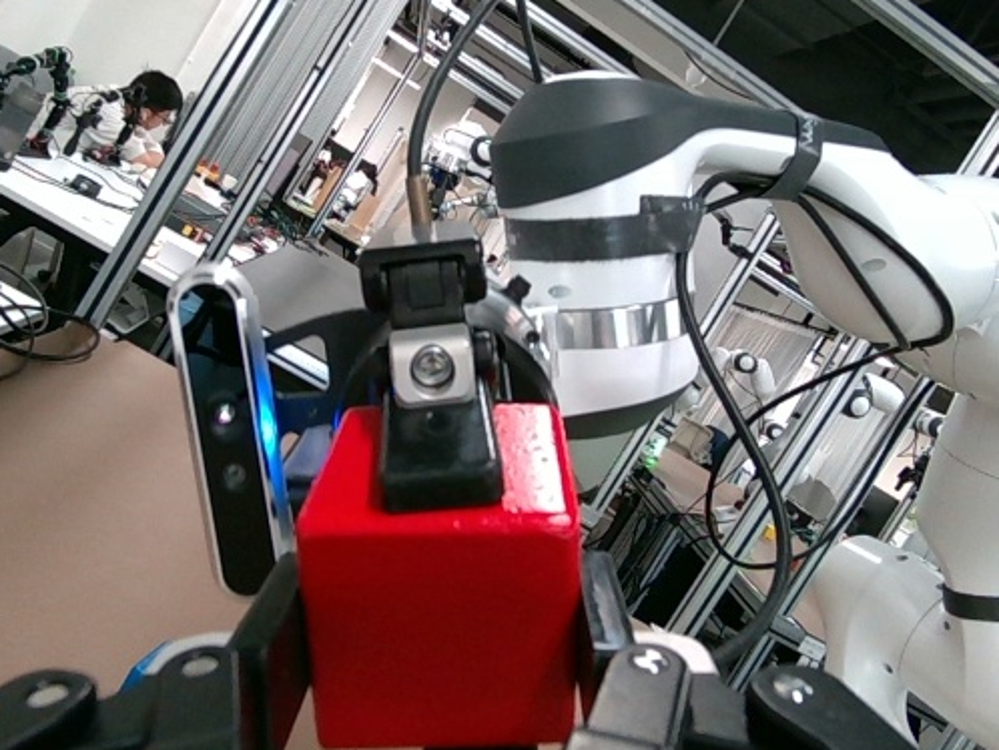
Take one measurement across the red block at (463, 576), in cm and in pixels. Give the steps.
Real size ~ 4.6 cm
Opposite edges: (302, 581), (579, 573)
Apparent size = sqrt((579 - 302)**2 + (581 - 573)**2) = 277 px
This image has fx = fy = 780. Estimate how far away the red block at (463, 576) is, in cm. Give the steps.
Distance = focal length * real size / apparent size = 780 * 4.6 / 277 = 13.0 cm
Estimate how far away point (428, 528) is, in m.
0.128
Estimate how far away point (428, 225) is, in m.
0.179
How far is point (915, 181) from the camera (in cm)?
48.0
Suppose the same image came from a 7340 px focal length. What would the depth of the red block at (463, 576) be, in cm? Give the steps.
Distance = focal length * real size / apparent size = 7340 * 4.6 / 277 = 121.9 cm
